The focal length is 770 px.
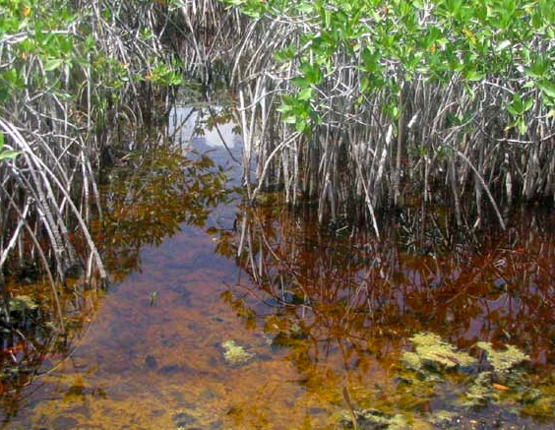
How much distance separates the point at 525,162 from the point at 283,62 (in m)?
1.84

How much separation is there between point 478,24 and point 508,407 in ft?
6.93

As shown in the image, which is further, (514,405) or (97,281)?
(97,281)

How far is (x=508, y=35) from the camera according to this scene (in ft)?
13.3

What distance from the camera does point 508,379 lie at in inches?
123

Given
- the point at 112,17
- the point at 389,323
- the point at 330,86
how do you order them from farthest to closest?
the point at 112,17
the point at 330,86
the point at 389,323

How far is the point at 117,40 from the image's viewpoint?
5.96m

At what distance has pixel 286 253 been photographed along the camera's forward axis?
4.58 m

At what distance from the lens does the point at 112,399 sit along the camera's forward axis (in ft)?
9.75

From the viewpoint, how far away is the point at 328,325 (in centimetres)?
366

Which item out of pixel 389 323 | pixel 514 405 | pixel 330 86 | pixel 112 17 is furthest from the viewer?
pixel 112 17

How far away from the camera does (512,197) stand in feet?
17.3

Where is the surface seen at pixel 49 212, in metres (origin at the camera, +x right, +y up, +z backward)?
(-1.05, 0.01, -3.56)

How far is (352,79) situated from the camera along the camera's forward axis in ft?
15.2

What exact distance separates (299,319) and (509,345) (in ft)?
3.24

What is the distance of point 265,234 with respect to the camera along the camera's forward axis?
4.85 m

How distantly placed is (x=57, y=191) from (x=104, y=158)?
1.52m

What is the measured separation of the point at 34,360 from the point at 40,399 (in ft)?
1.06

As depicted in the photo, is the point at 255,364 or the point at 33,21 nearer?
the point at 255,364

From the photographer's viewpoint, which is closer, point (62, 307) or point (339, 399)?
point (339, 399)

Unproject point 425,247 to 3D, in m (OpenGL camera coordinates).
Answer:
(0.90, -0.20, -4.62)

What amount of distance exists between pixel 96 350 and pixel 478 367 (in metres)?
1.65

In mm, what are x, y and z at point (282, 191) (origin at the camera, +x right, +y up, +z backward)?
(39, 168, -5510)
